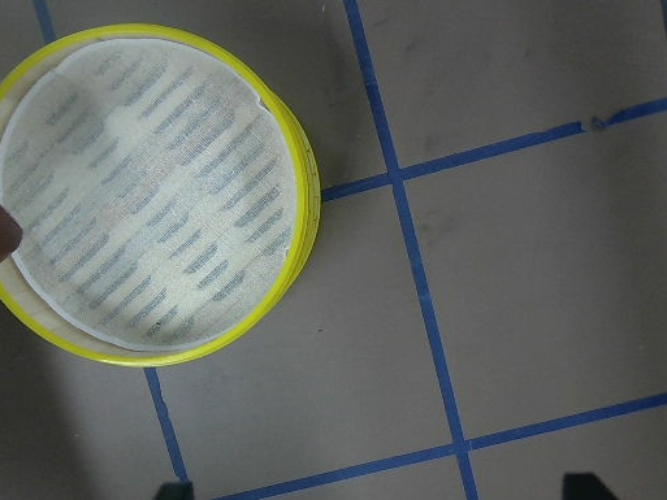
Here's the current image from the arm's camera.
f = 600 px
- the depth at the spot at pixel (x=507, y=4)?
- 47.6 cm.
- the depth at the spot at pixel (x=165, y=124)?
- 41.9 cm.
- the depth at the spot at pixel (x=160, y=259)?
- 43.4 cm.
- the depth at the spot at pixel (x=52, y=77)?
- 39.9 cm.
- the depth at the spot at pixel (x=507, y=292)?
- 50.0 cm.
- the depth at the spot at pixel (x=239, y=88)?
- 40.8 cm.
